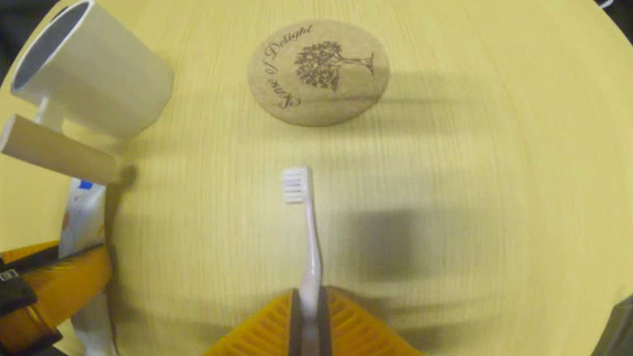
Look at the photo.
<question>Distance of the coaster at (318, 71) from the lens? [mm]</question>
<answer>166 mm</answer>
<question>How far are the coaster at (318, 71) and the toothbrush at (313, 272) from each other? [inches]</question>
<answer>5.4 in</answer>
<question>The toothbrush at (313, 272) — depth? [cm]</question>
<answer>14.4 cm</answer>
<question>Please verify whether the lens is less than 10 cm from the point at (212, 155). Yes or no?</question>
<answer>No</answer>
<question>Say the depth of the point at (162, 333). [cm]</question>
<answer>14.5 cm</answer>
